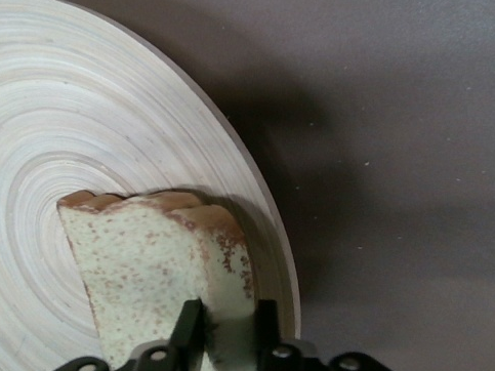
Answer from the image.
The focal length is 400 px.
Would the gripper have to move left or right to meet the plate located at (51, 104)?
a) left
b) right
a
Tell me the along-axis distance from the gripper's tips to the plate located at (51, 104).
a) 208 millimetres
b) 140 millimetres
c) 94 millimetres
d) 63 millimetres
d
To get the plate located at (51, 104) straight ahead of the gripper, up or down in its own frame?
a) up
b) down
a
